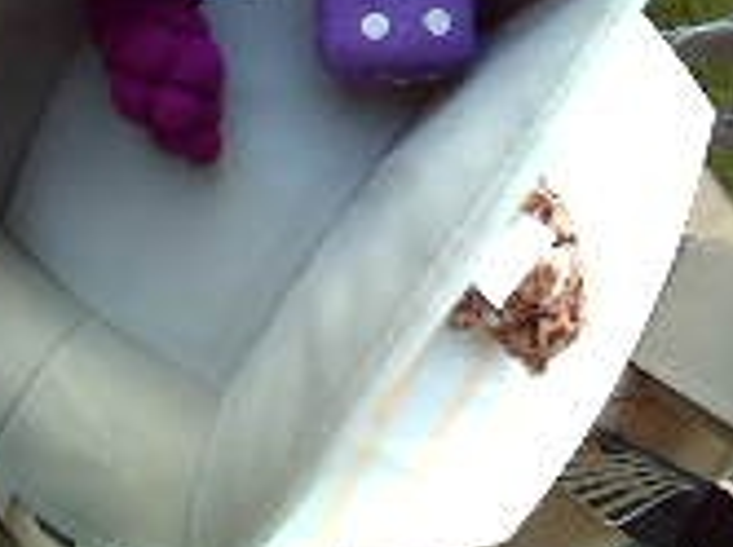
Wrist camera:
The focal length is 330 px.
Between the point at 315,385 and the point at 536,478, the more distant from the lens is the point at 536,478.
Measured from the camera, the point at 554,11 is 9.0 cm away.
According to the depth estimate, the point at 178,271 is 21.0 cm from the camera.
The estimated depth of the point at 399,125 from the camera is 19.3 cm.
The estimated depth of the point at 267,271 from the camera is 21.8 cm.
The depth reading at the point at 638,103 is 21.8 cm.
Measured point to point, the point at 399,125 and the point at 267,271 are 12.3 cm apart.
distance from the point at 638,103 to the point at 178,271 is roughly 40.7 cm
